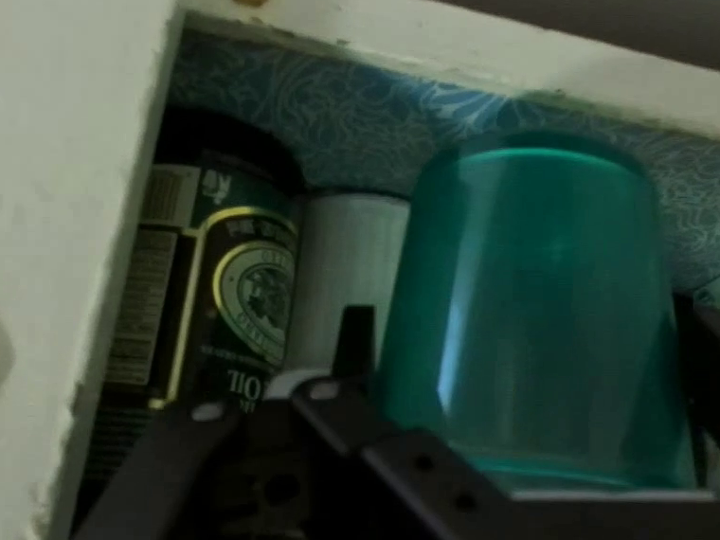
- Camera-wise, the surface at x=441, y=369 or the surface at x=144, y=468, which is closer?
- the surface at x=144, y=468
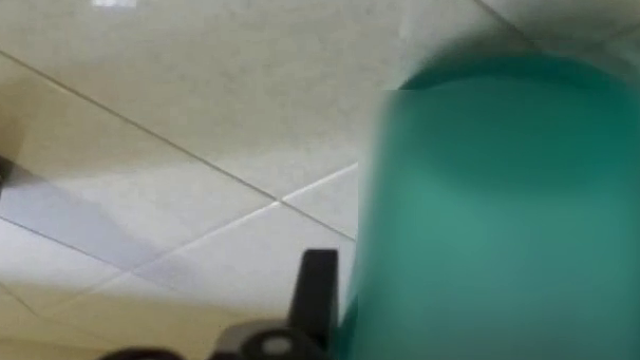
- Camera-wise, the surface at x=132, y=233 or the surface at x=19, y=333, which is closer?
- the surface at x=132, y=233
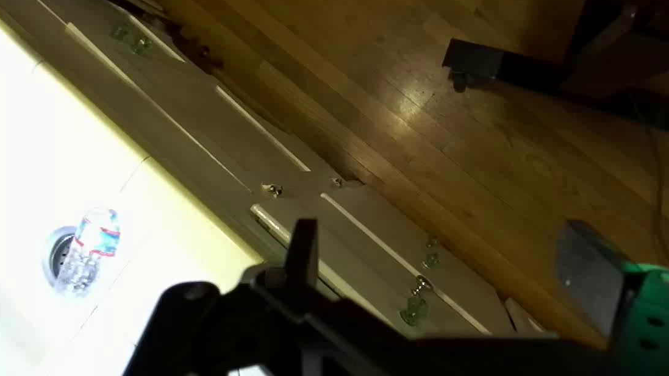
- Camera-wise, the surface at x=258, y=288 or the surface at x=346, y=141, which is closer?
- the surface at x=258, y=288
